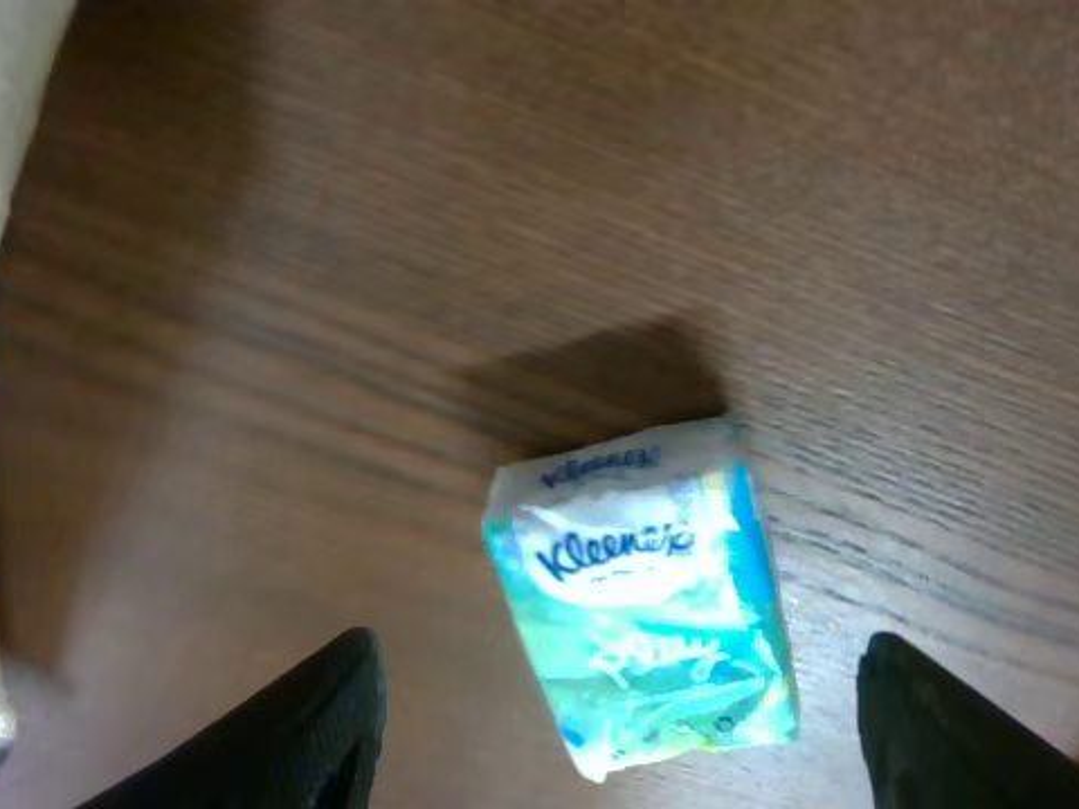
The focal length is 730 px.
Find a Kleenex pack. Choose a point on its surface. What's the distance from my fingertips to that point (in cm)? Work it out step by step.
Where the fingertips would meet: at (616, 669), depth ≈ 9.5 cm
Kleenex pack: at (621, 520), depth ≈ 12.9 cm
Forward = object depth − fingertip depth = 12.9 − 9.5 = 3.4 cm
Right of the fingertips ≈ 0.1 cm
Down from the fingertips ≈ -1.4 cm
Straight-line distance = √(forward² + right² + down²) = √(3.4² + 0.1² + (-1.4)²) = 3.7 cm
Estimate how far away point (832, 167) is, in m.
0.14
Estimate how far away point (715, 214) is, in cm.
14.3
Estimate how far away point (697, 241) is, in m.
0.14
